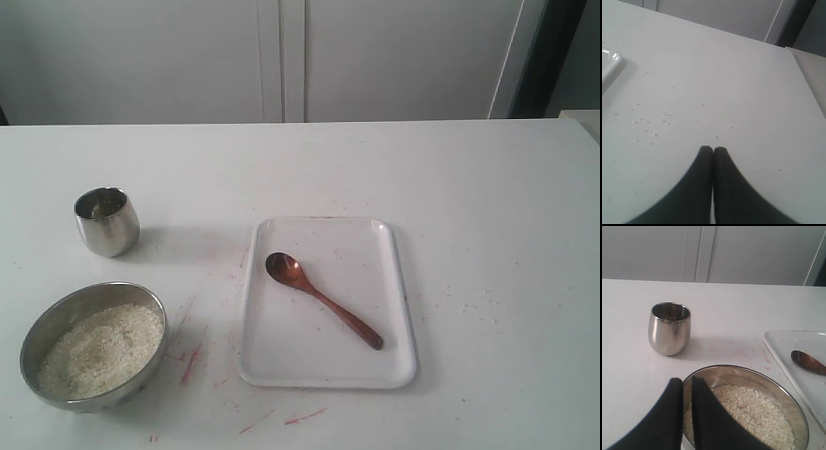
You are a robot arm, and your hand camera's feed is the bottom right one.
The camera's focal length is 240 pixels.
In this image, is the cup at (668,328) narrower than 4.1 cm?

nope

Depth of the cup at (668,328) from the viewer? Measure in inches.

16.6

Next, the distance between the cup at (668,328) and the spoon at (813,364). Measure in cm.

29.1

